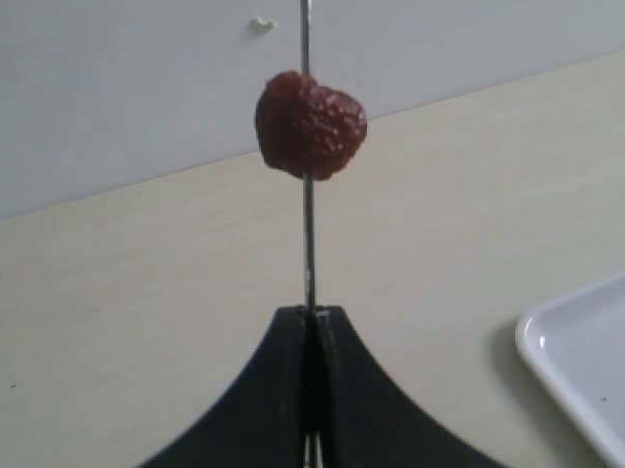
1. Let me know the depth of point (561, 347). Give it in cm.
31.9 centimeters
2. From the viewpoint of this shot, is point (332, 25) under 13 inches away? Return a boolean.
False
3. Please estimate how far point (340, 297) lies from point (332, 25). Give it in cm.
24.9 centimeters
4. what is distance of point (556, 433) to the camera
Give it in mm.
285 millimeters
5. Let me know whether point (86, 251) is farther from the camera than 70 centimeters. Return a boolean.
False
